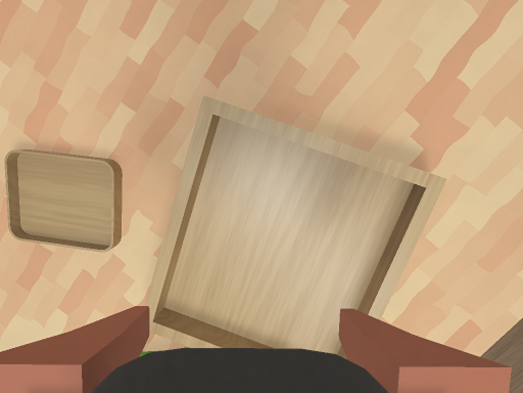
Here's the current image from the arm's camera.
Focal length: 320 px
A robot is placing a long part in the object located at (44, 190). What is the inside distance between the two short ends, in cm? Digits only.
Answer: 7
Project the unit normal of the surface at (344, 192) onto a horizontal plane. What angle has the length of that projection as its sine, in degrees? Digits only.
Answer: 0
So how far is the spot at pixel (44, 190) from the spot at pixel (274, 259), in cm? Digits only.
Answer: 16
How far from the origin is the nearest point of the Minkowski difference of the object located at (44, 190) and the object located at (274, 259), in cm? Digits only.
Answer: 4
